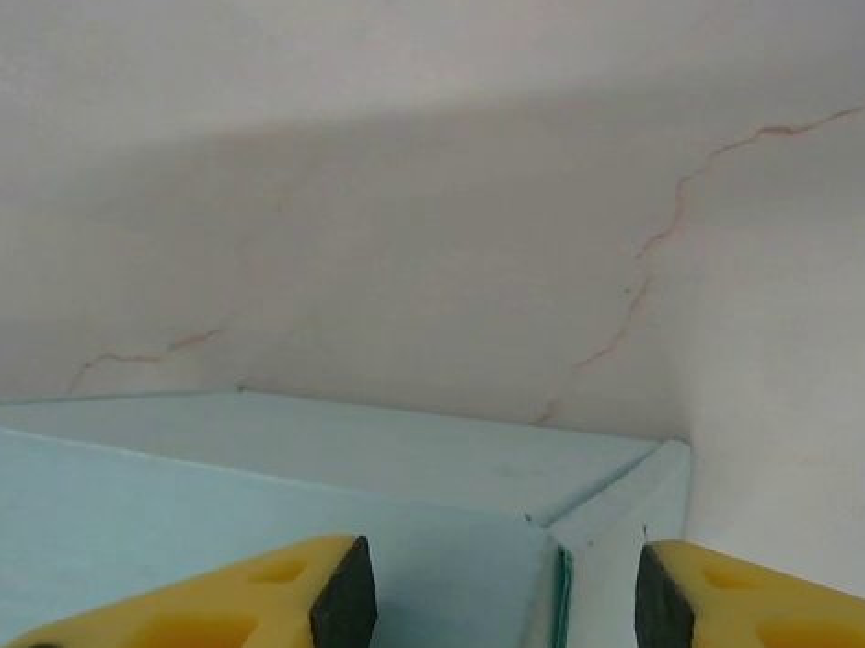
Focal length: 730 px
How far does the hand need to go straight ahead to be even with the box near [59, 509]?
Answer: 26 millimetres
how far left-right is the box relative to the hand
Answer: Left: 77 millimetres
